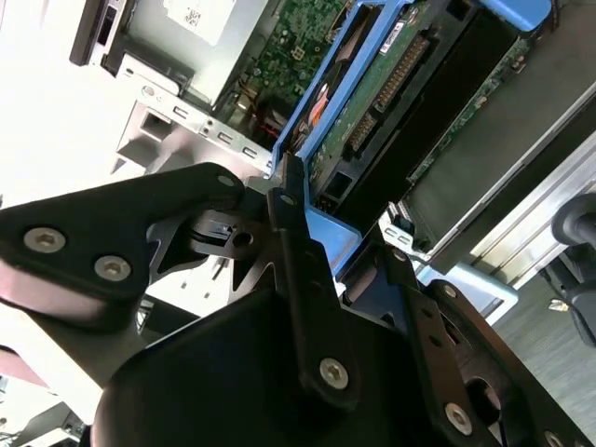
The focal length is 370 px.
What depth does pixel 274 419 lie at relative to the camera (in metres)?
0.06

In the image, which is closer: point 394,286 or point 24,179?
point 394,286

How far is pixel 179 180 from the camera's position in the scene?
102 millimetres

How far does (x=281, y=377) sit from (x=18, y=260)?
51 mm

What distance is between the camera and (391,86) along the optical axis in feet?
0.40

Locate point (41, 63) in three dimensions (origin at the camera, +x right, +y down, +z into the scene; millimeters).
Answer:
(-293, -180, 418)

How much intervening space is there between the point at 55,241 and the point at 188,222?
1.38 inches

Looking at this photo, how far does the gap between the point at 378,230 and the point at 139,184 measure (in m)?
0.09

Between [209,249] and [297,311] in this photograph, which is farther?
[209,249]

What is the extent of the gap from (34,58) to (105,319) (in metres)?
0.48

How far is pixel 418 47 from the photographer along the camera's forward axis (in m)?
0.12

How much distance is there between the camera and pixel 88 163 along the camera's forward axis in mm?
479

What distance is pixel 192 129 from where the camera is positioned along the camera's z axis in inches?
11.20

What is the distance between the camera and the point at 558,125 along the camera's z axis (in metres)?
0.28

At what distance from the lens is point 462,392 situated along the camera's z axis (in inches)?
3.09

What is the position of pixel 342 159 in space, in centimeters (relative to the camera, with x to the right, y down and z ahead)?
(1.6, -2.2, 13.3)

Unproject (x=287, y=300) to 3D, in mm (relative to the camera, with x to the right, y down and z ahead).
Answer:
(-2, 17, 80)

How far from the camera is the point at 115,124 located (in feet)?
1.49

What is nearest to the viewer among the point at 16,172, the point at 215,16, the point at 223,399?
the point at 223,399

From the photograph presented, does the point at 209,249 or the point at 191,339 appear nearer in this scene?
the point at 191,339

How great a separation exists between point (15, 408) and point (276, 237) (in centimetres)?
237.0

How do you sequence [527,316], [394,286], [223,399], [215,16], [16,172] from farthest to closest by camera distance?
1. [527,316]
2. [16,172]
3. [215,16]
4. [394,286]
5. [223,399]

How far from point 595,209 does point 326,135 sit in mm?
527
